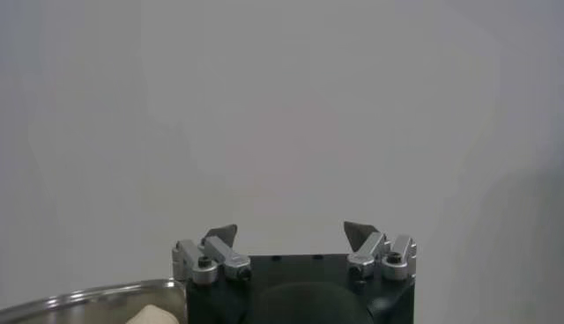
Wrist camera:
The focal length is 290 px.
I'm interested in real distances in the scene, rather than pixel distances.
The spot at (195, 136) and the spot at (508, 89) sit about 586 mm from each other.
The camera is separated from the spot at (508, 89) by 543 mm.
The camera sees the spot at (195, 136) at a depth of 498 mm.
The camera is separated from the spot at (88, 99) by 470 mm.
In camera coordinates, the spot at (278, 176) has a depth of 522 mm.
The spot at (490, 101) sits 542 mm from the camera.
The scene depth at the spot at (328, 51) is 518 mm.
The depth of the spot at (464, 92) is 537 mm.
